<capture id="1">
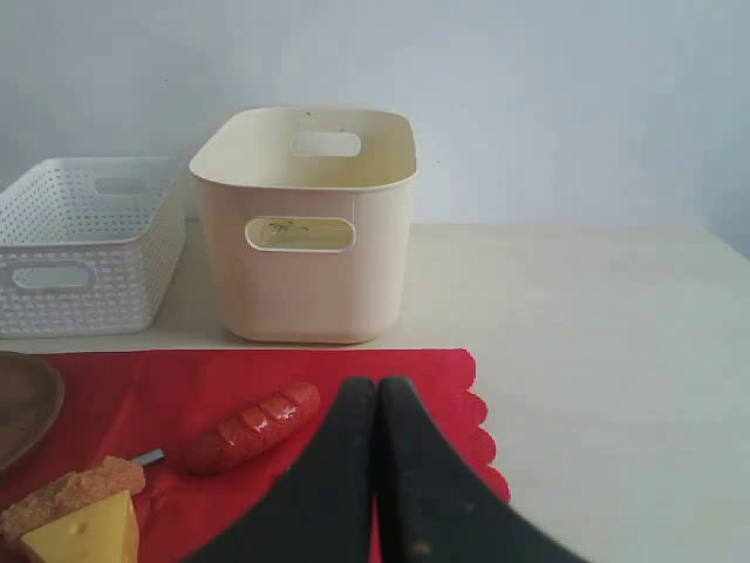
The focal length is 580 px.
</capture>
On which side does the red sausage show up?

Left

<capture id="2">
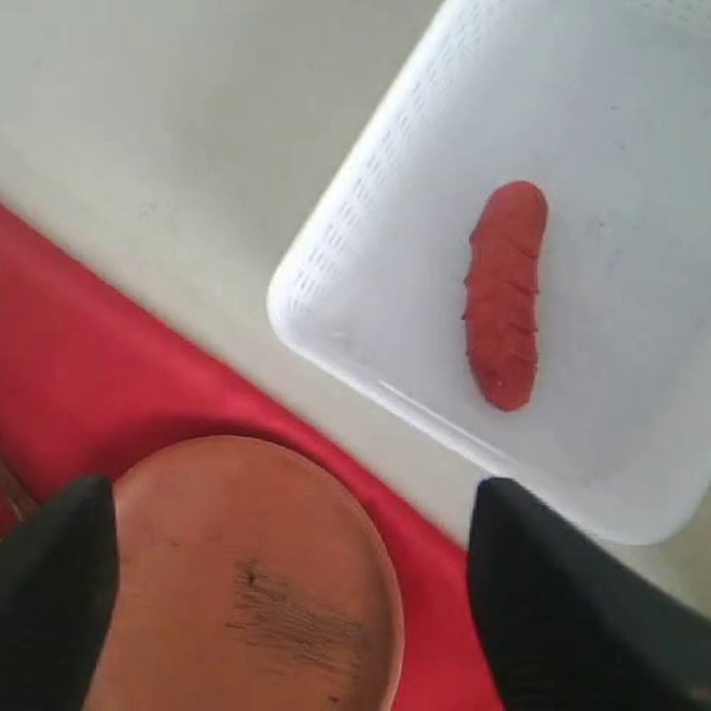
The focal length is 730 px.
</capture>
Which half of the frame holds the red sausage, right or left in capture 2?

Right

